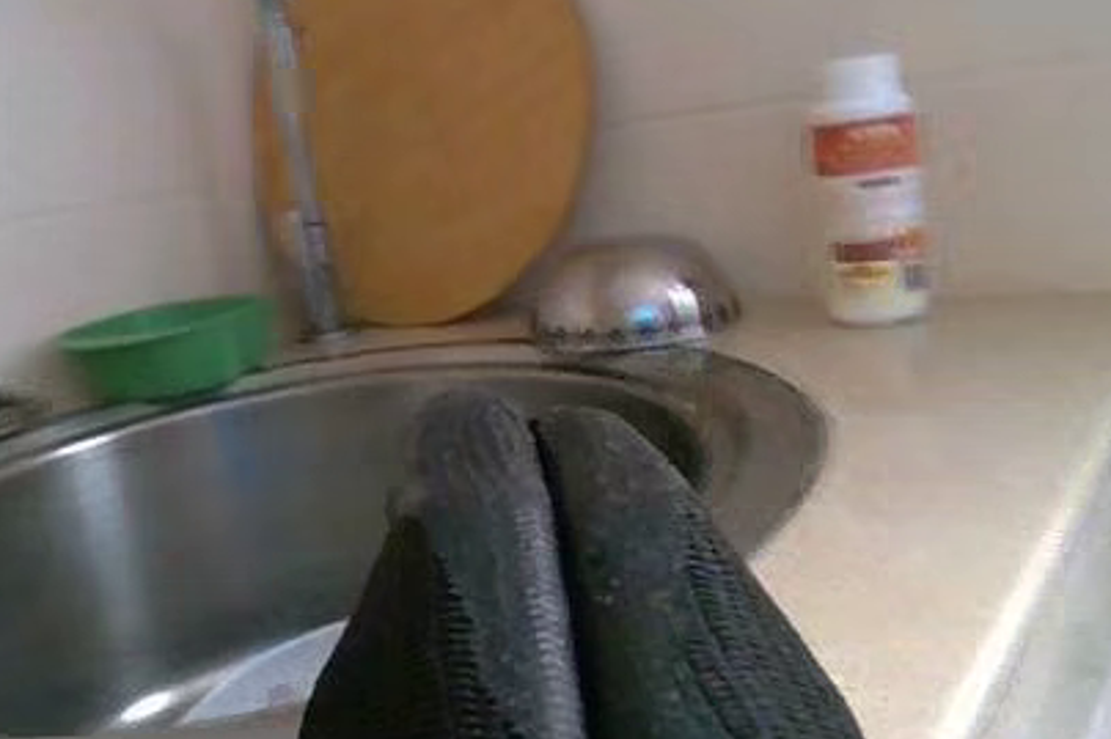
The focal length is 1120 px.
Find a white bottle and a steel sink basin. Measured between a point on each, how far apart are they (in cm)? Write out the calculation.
White bottle: at (862, 124), depth ≈ 53.8 cm
Steel sink basin: at (147, 572), depth ≈ 59.5 cm
Gap across the image ≈ 42.8 cm
Depth gap = 59.5 − 53.8 = 5.7 cm
Total distance = √(gap across the image² + depth gap²) = √(42.8² + 5.7²) = 43.2 cm
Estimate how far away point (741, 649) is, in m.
0.064
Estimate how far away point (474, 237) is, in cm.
73.3
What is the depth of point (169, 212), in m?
0.786
